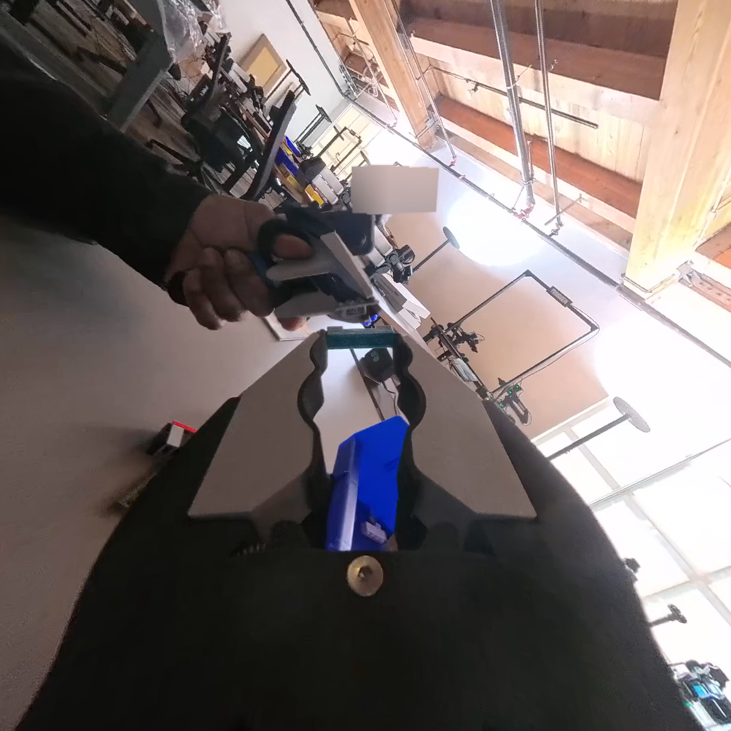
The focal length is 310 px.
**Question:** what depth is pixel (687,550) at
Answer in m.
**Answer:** 2.67 m.

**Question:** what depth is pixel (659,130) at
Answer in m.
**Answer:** 1.93 m.

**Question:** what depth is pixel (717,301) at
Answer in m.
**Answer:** 2.88 m.

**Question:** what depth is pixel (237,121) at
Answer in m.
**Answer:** 2.63 m.

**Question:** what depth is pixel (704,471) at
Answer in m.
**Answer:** 2.76 m.

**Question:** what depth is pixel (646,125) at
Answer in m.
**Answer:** 2.36 m.

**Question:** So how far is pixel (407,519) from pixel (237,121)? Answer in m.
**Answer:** 3.42 m.

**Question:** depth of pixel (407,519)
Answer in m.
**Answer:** 0.34 m.

